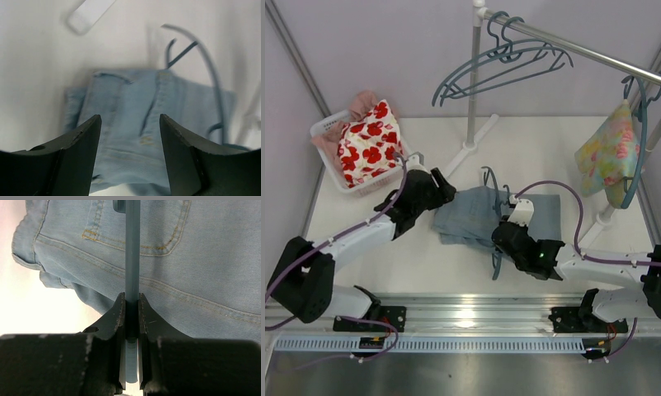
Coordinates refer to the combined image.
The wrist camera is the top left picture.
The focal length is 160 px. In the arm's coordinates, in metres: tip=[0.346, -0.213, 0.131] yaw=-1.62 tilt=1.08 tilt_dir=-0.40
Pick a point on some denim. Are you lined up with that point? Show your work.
Denim: at (134, 101)
Where the gripper would land if it went straight down: (89, 115)
Offset right in the image ≈ 0.067 m
Offset up in the image ≈ 0.021 m
Image right, in the arm's axes = (cos(yaw), sin(yaw)) = (cos(-1.62), sin(-1.62)) = (-0.049, -0.999)
Image up, in the arm's axes = (-sin(yaw), cos(yaw)) = (0.999, -0.049)
Move = offset right × image right + offset up × image up = 0.067 × (-0.049, -0.999) + 0.021 × (0.999, -0.049) = (0.018, -0.068) m
New position = tip + move = (0.346, -0.213) + (0.018, -0.068) = (0.364, -0.281) m
Distance to move = √(0.018² + (-0.068)²) = 0.070 m
Lined up (within 0.02 m)? 0.070 ≥ 0.02, so no
